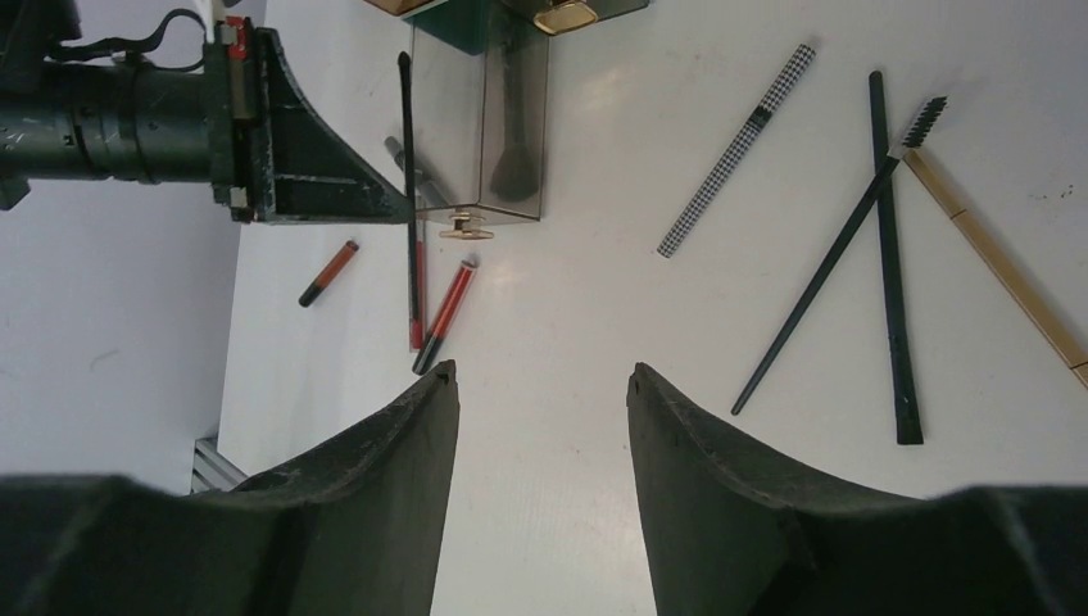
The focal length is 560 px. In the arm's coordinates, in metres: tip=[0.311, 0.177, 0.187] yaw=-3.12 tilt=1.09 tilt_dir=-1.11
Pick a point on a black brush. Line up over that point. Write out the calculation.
Black brush: pixel (919, 127)
Spot straight below the gripper: (765, 350)
Offset right in the image ≈ 0.071 m
Offset up in the image ≈ 0.100 m
Image right, in the arm's axes = (cos(yaw), sin(yaw)) = (cos(-3.12), sin(-3.12)) = (-1.000, -0.022)
Image up, in the arm's axes = (-sin(yaw), cos(yaw)) = (0.022, -1.000)
Move = offset right × image right + offset up × image up = 0.071 × (-1.000, -0.022) + 0.100 × (0.022, -1.000) = (-0.069, -0.102) m
New position = tip + move = (0.311, 0.177) + (-0.069, -0.102) = (0.242, 0.075) m
Length of the move = √((-0.069)² + (-0.102)²) = 0.123 m
Lined up to begin with (within 0.02 m)? 0.123 ≥ 0.02, so no
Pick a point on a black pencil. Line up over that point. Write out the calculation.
Black pencil: pixel (909, 422)
Spot straight below the gripper: (765, 350)
Offset right in the image ≈ 0.063 m
Offset up in the image ≈ -0.030 m
Image right, in the arm's axes = (cos(yaw), sin(yaw)) = (cos(-3.12), sin(-3.12)) = (-1.000, -0.022)
Image up, in the arm's axes = (-sin(yaw), cos(yaw)) = (0.022, -1.000)
Move = offset right × image right + offset up × image up = 0.063 × (-1.000, -0.022) + (-0.030) × (0.022, -1.000) = (-0.064, 0.029) m
New position = tip + move = (0.311, 0.177) + (-0.064, 0.029) = (0.247, 0.206) m
Length of the move = √((-0.064)² + 0.029²) = 0.070 m
Lined up to begin with (within 0.02 m)? 0.070 ≥ 0.02, so no
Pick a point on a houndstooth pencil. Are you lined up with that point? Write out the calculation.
Houndstooth pencil: pixel (798, 63)
Spot straight below the gripper: (765, 350)
Offset right in the image ≈ 0.019 m
Offset up in the image ≈ 0.149 m
Image right, in the arm's axes = (cos(yaw), sin(yaw)) = (cos(-3.12), sin(-3.12)) = (-1.000, -0.022)
Image up, in the arm's axes = (-sin(yaw), cos(yaw)) = (0.022, -1.000)
Move = offset right × image right + offset up × image up = 0.019 × (-1.000, -0.022) + 0.149 × (0.022, -1.000) = (-0.016, -0.149) m
New position = tip + move = (0.311, 0.177) + (-0.016, -0.149) = (0.295, 0.028) m
Length of the move = √((-0.016)² + (-0.149)²) = 0.150 m
Lined up (within 0.02 m)? 0.150 ≥ 0.02, so no
